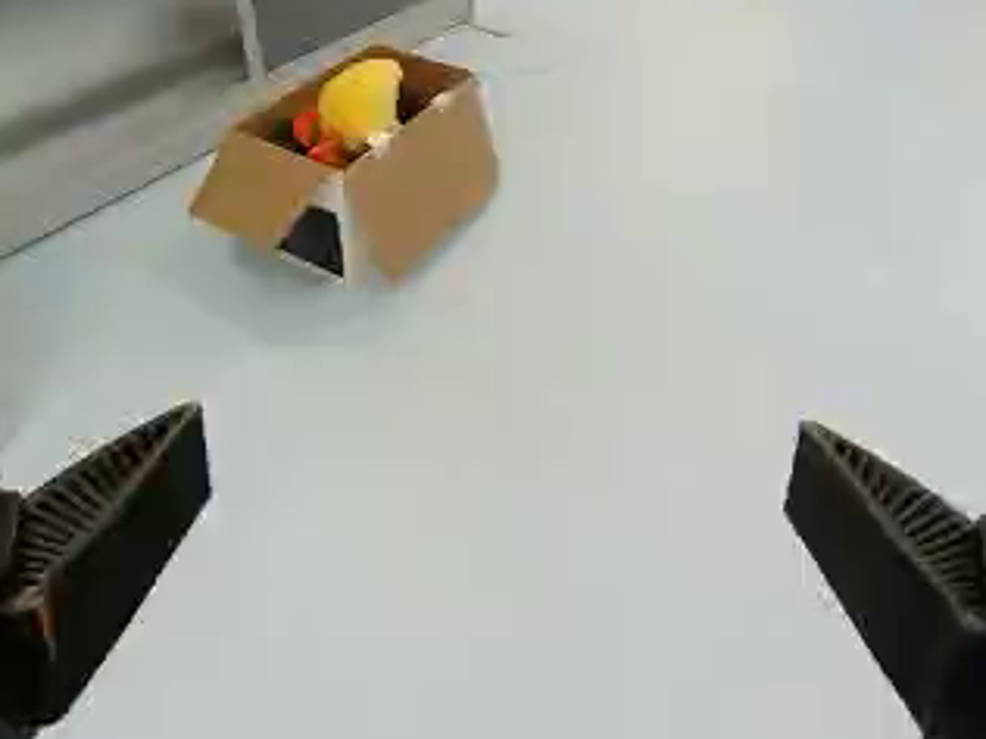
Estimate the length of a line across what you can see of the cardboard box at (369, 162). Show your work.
Actual size ≈ 49.1 cm
Edge pixels: (259, 111), (474, 212)
Size in the image = √((474 - 259)² + (212 - 111)²) = 238 px
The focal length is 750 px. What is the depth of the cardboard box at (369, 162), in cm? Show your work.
Depth = focal length · actual size / size in the image = 750 · 49.1 / 238 = 154.7 cm
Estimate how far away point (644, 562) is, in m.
1.08
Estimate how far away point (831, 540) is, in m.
0.16
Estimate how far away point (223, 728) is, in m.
0.88
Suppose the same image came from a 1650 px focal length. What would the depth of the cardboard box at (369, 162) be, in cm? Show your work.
Depth = focal length · actual size / size in the image = 1650 · 49.1 / 238 = 340.4 cm
